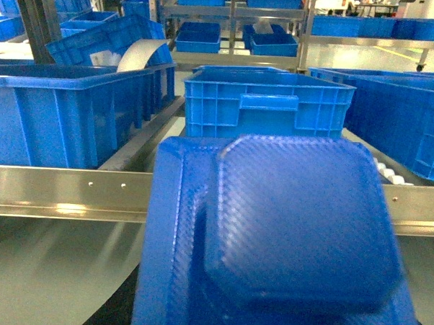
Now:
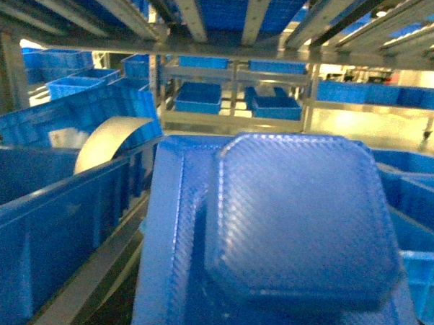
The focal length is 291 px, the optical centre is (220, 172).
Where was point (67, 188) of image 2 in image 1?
[126, 76]
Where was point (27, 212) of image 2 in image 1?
[112, 82]
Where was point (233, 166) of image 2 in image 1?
moved
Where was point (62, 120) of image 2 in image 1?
[99, 44]
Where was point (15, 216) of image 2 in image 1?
[108, 82]
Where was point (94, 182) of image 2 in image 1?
[137, 80]
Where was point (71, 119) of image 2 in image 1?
[106, 43]
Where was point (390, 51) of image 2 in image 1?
out of view
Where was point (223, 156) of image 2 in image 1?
moved
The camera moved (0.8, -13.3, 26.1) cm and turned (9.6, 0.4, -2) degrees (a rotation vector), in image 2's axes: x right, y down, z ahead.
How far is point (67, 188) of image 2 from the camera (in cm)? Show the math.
Match in image 1: (126, 76)
Lens distortion: small
Corrected for the turn = (126, 76) rotated by (-9.6, -0.4, 2) degrees = (130, 124)
Disparity in y = 124 − 188 = -64 px
Pixels from centre = 124 − 172 = -48 px
Depth = (focal length × move down − pixels from centre × move ahead) / disparity = (291 × (-13.3) − (-48) × 26.1) / (-64) = (-3870.3 − (-1252.8)) / (-64) = -2617.5 / (-64) = 40.9 cm
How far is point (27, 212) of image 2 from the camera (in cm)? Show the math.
Match in image 1: (112, 82)
Lens distortion: small
Corrected for the turn = (112, 82) rotated by (-9.6, -0.4, 2) degrees = (116, 130)
Disparity in x = 116 − 27 = 89 px
Pixels from centre = 116 − 220 = -104 px
Depth = (focal length × move right − pixels from centre × move ahead) / disparity = (291 × 0.8 − (-104) × 26.1) / 89 = (232.8 − (-2714.4)) / 89 = 2947.2 / 89 = 33.1 cm
